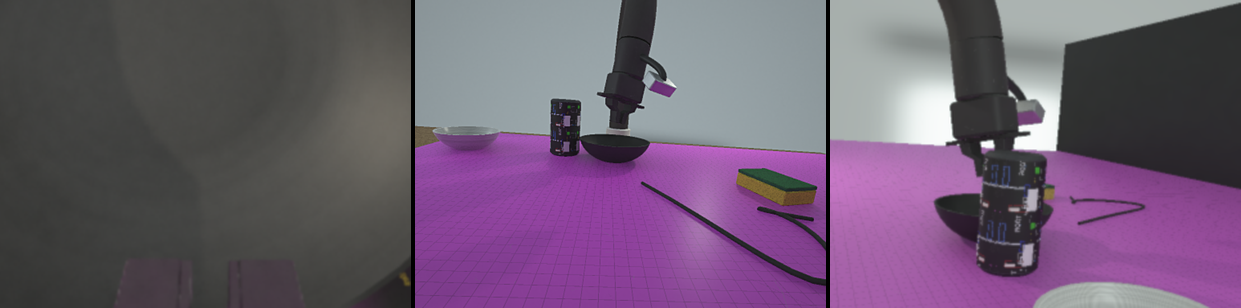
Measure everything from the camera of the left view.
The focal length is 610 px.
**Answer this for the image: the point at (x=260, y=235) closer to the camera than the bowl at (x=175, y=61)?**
no

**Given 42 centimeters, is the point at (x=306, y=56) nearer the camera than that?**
yes

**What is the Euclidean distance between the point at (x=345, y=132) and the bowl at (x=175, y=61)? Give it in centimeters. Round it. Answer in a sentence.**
A straight line from the point at (x=345, y=132) to the bowl at (x=175, y=61) would be 6 centimeters long.

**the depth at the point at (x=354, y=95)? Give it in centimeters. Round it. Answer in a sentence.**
The estimated depth of the point at (x=354, y=95) from the camera is 18 centimeters.

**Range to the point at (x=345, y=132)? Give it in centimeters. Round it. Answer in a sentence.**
In this image, the depth of the point at (x=345, y=132) is roughly 19 centimeters.

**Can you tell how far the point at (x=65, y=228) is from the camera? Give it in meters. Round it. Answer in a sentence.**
Relative to the camera, the point at (x=65, y=228) sits at a depth of 0.18 meters.

